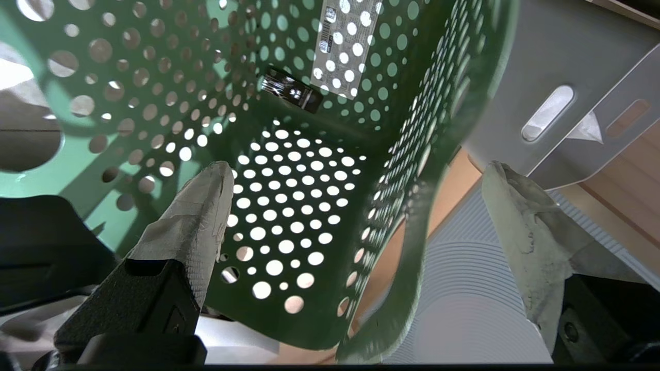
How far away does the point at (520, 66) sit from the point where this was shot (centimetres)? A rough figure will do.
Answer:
43
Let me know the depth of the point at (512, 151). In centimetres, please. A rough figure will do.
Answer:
46
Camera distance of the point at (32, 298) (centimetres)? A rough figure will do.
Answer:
27
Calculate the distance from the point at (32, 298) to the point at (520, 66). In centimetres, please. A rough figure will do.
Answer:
58
